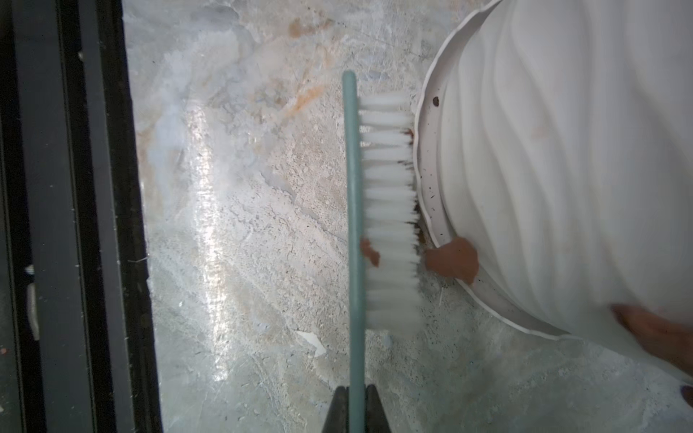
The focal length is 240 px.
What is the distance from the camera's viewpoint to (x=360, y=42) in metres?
0.142

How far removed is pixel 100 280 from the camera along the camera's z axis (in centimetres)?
12.7

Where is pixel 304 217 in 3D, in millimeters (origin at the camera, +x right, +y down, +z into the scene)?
(-27, 2, 142)

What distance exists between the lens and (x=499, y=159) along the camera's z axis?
9.3 centimetres

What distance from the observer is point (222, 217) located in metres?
0.134

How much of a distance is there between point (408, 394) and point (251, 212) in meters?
0.153

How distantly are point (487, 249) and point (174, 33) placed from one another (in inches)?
7.33

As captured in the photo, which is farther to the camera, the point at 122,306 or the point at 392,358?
the point at 392,358

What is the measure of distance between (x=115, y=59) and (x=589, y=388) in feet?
1.276

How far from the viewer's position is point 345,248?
0.147 m

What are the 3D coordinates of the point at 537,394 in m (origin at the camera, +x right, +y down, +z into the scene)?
(0.147, 0.132, 0.191)

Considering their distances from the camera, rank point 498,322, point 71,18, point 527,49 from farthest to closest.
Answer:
point 498,322
point 71,18
point 527,49

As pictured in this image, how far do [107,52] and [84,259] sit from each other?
99mm

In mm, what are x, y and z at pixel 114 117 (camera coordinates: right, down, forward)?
(-120, -46, 124)

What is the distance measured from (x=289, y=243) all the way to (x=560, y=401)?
248 mm

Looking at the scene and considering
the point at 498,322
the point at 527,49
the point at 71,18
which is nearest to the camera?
the point at 527,49

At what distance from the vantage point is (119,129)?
12.4cm

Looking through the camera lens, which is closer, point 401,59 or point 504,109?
point 504,109

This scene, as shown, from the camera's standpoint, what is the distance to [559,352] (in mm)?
191

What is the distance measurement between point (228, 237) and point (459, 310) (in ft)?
0.505

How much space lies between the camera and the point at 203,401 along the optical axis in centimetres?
13.9

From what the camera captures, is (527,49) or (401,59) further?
(401,59)

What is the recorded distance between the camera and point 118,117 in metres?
0.124
